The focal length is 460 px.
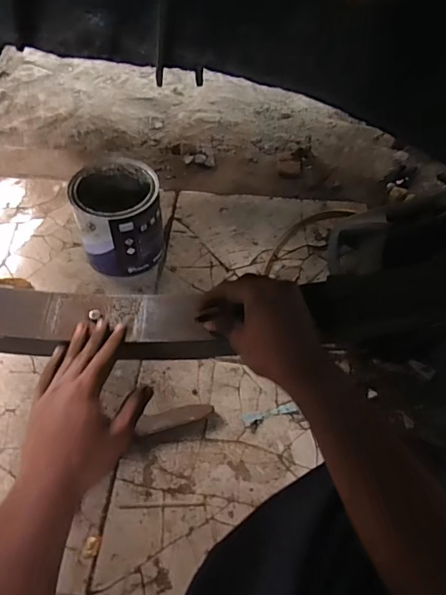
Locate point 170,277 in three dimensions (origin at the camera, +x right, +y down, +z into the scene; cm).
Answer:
(-9.7, -3.7, 84.8)

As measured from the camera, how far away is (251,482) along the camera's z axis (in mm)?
643

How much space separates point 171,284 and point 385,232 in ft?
1.258

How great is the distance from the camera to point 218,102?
3.822 feet

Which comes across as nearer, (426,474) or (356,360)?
(426,474)

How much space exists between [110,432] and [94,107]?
36.85 inches

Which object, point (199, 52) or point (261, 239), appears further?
point (261, 239)

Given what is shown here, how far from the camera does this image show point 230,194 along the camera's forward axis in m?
0.967

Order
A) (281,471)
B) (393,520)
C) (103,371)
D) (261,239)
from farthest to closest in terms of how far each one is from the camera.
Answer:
(261,239) > (281,471) > (103,371) > (393,520)

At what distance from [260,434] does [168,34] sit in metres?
0.565

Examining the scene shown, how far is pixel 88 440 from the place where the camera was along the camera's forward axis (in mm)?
381

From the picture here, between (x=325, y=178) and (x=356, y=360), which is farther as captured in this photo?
(x=325, y=178)

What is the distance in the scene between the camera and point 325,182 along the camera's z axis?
0.980 m

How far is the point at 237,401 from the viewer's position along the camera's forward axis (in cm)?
71.5

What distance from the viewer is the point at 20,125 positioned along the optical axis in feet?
3.496

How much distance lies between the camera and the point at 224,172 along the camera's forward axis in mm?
1006

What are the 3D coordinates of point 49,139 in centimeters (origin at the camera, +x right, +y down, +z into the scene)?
(-39.1, -35.7, 104.1)

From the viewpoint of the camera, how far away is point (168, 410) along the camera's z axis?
0.704 m

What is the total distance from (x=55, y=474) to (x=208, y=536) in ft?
1.064

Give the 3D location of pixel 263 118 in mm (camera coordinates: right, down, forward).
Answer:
(99, -432, 1115)

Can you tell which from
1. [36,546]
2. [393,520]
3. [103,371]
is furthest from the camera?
[103,371]

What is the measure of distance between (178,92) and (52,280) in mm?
631

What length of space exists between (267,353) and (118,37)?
0.279m
